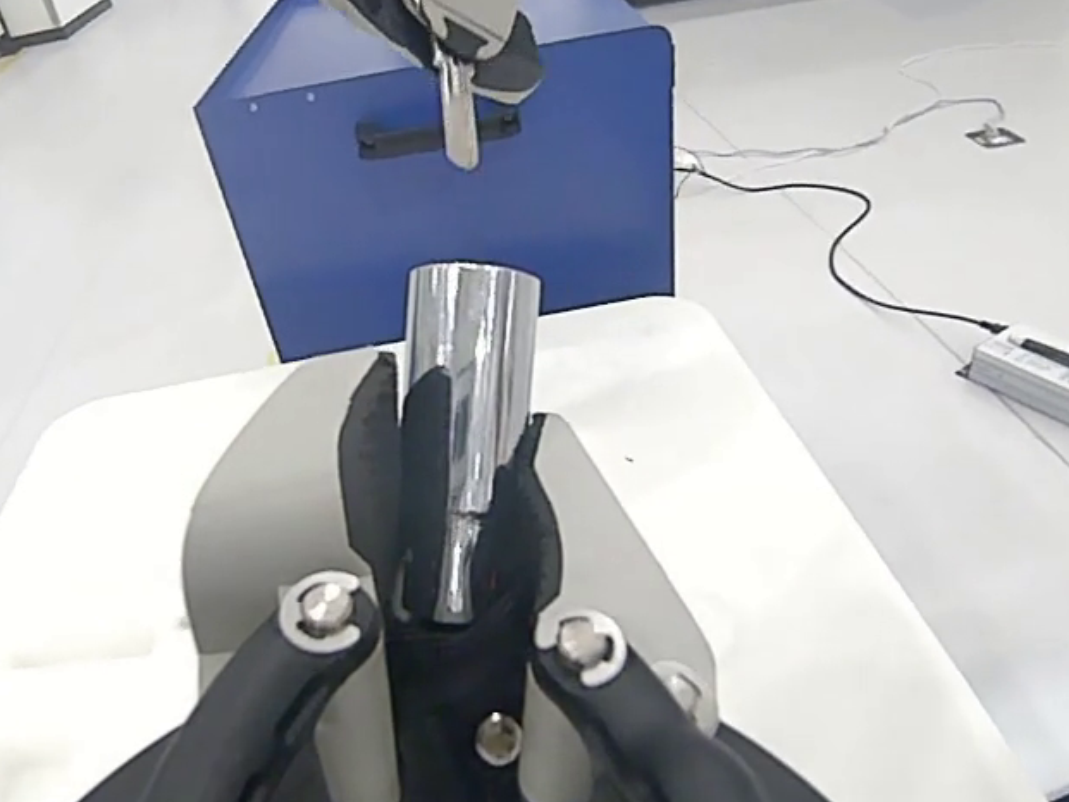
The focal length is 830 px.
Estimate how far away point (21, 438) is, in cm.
182.6
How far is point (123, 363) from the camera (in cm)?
201.7
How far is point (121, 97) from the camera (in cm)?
413.2
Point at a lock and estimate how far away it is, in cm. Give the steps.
Location: (467, 425)
Edge pixels: (451, 620), (476, 263)
Size in the image = √((476 − 451)² + (620 − 263)²) = 358 px
Physical size ≈ 5.2 cm
Distance = focal length × physical size / size in the image = 830 × 5.2 / 358 = 12.1 cm
